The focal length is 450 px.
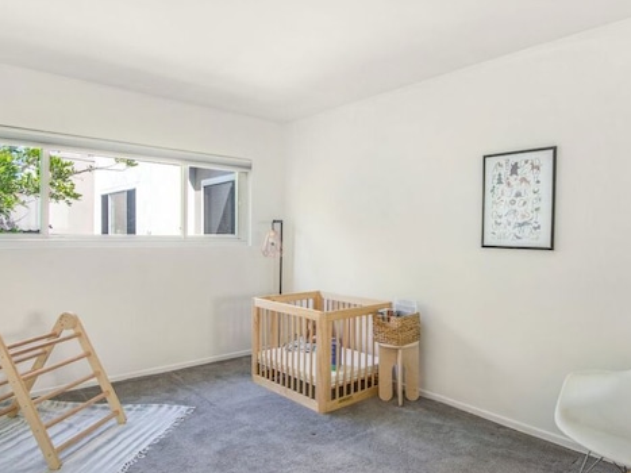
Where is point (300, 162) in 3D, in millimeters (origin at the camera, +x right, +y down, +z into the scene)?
(-144, -762, 4664)

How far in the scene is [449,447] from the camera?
2610mm

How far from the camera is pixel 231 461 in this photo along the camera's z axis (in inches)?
99.6

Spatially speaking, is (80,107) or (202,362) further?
(202,362)

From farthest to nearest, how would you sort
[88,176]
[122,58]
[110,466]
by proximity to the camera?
[88,176]
[122,58]
[110,466]

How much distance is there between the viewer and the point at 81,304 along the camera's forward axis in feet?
12.1

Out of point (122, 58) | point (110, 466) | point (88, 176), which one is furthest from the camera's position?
point (88, 176)

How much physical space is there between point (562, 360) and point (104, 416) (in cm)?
292

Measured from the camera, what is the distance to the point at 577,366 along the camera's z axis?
2.54m

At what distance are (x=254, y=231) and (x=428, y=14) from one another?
2833mm

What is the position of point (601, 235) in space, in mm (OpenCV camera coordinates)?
(1615, -5, 2437)

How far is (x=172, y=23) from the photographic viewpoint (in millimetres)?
2615

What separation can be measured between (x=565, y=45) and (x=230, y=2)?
1.94m

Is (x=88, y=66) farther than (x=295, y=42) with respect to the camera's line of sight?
Yes

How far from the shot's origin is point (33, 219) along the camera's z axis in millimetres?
3566

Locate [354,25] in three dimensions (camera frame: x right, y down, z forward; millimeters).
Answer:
(227, -1207, 2548)

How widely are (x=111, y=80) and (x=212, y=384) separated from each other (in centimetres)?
253

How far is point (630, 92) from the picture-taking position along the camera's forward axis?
232 centimetres

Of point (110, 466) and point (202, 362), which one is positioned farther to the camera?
point (202, 362)

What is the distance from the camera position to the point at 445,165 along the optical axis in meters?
3.27

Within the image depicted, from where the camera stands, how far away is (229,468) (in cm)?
246

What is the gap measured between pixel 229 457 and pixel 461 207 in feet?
7.15

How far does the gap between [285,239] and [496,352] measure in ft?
8.28
